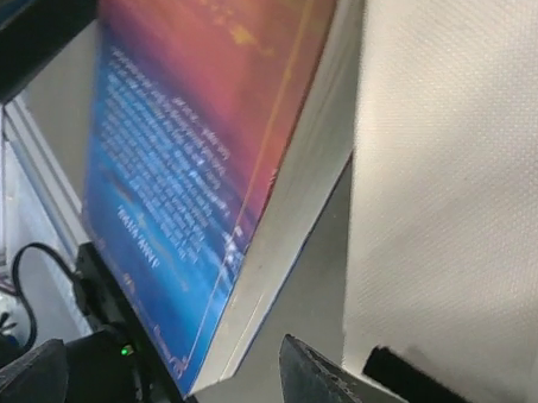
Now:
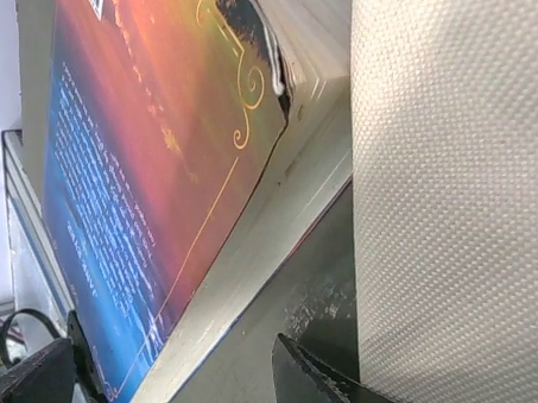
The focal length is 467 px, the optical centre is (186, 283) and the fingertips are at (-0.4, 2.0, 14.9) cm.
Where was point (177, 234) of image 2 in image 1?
[252, 123]
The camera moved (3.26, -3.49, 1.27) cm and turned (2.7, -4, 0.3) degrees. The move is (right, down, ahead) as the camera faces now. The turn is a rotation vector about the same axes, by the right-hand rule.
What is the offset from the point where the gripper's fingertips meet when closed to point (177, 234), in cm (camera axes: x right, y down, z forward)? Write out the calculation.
Same point in image 1: (252, 123)
Lens distortion: small
Corrected for the turn = (252, 123) rotated by (-2.7, 4, -0.3) degrees = (284, 145)
Parallax in x = 284 - 177 = 107 px
Pixels from centre = 284 - 186 = 98 px
Depth = (focal length × move right - pixels from centre × move ahead) / parallax = (467 × 3.26 - 98 × 1.27) / 107 = (1522.42 - 124.46) / 107 = 1397.96 / 107 = 13.1 cm
Right of the camera = (x - centre x) × depth / focal length = (177 - 186) × 13.1 / 467 = -0.3 cm
Down from the camera = (y - centre y) × depth / focal length = (234 - 283) × 13.1 / 467 = -1.4 cm
From the fingertips = (right, down, depth) - fingertips = (-0.3, -1.4, 13.1) - (-0.4, 2.0, 14.9) = (0.1, -3.4, -1.8) cm
Between the fingers? no
